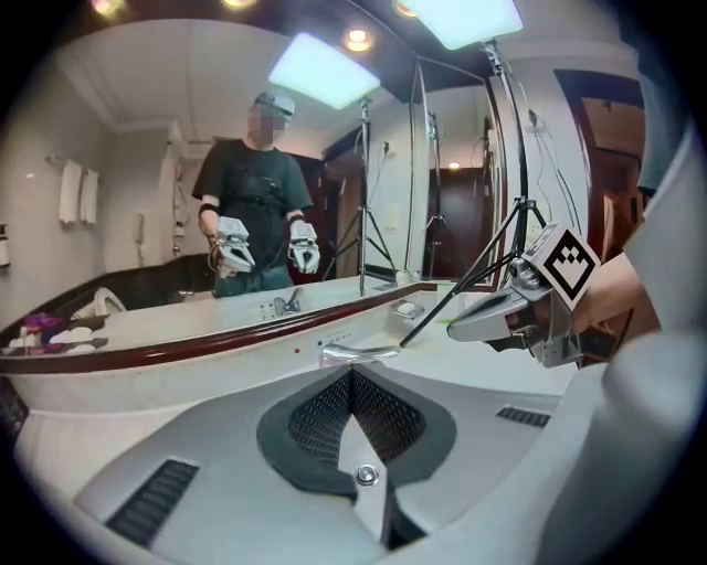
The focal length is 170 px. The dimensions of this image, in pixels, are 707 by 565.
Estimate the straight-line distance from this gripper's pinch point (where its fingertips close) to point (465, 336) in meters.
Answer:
0.14

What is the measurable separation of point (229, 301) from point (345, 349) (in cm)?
66.2

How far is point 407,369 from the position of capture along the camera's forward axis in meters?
0.35

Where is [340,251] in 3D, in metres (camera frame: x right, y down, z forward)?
(-0.052, -0.156, 0.882)

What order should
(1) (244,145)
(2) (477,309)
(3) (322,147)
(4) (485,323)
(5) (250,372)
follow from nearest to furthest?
(4) (485,323) → (2) (477,309) → (5) (250,372) → (1) (244,145) → (3) (322,147)

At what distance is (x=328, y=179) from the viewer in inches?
64.80

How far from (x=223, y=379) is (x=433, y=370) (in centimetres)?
43.5

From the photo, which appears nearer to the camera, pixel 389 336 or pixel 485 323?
pixel 485 323

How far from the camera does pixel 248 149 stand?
1.896 ft

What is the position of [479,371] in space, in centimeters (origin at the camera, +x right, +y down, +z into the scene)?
(31.5, 22.3, 31.4)

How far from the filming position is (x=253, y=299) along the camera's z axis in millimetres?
694

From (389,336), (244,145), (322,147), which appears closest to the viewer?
(389,336)

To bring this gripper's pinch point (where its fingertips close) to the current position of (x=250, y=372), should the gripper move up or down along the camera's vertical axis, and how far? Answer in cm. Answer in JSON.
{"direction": "down", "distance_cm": 11.9}

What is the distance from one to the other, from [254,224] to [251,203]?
9.9 cm

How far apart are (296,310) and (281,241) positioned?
52.7 centimetres

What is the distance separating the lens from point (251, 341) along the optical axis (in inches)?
9.82

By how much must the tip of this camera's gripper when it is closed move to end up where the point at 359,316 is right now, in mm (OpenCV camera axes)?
(15, 38, 303)

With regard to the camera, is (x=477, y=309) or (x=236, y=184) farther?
(x=236, y=184)

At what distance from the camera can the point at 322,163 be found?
1621mm

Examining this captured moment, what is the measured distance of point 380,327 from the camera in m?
0.48

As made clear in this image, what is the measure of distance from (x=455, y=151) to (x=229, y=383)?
4.067 feet

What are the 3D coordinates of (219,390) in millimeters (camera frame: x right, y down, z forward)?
(-239, 202, 223)

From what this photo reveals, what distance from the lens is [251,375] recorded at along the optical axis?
0.858ft

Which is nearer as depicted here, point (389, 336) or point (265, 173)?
point (389, 336)

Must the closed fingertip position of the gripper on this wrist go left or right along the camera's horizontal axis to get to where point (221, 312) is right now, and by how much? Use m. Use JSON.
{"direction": "left", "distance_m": 0.499}

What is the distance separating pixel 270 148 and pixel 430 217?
89.2cm

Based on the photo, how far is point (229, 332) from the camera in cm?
23.1
